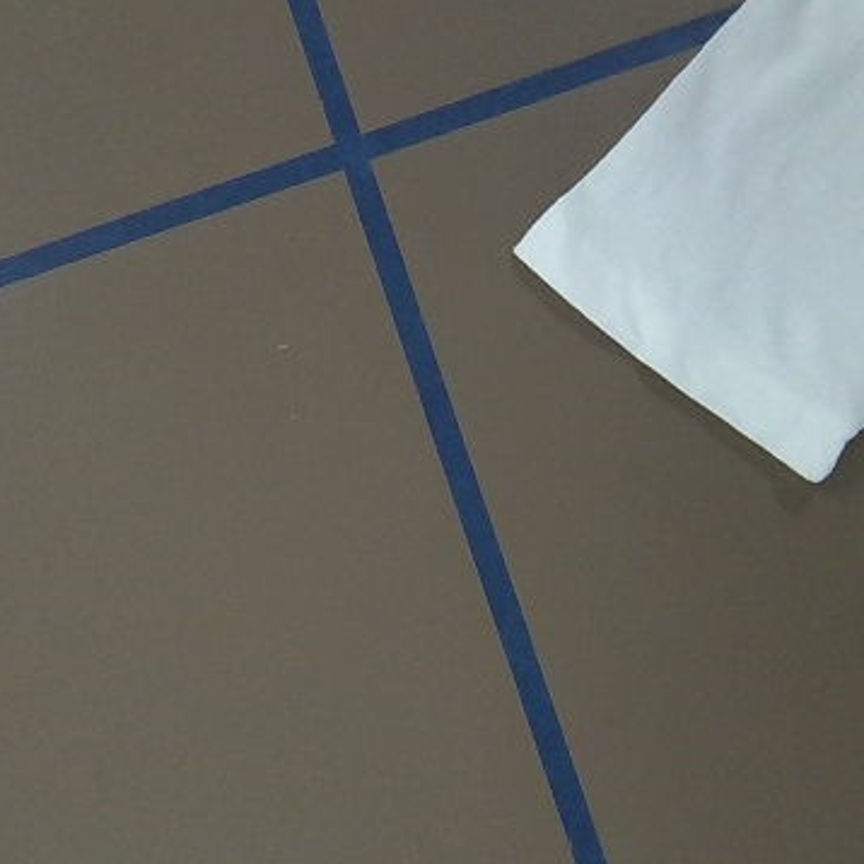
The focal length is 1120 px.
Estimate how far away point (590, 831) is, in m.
0.378
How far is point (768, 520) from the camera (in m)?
0.383
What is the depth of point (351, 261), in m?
0.400
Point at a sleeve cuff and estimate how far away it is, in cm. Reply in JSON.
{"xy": [783, 413], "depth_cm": 38.5}
